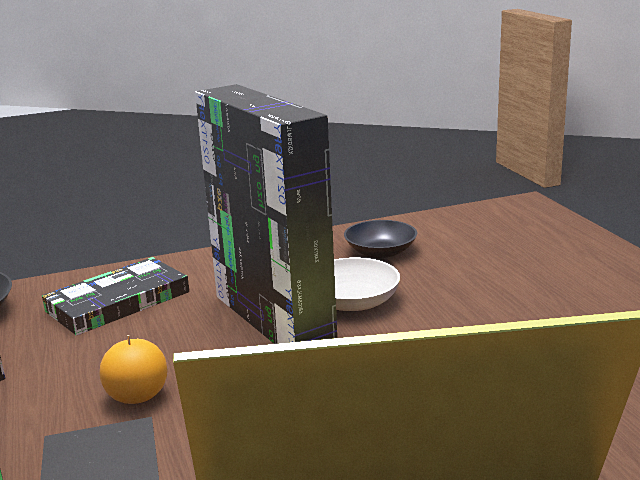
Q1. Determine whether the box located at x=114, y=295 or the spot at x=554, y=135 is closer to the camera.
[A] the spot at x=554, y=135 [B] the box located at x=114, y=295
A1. B

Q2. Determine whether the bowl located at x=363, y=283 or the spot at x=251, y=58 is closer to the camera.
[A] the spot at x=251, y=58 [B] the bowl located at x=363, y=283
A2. B

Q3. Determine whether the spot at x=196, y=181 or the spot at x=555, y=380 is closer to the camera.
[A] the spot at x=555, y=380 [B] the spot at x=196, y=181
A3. A

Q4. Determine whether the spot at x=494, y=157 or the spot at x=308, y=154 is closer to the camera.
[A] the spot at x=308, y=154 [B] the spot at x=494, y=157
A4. A

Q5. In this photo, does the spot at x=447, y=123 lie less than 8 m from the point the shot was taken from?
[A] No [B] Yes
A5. B

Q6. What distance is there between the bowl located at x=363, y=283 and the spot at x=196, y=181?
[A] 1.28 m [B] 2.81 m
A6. B

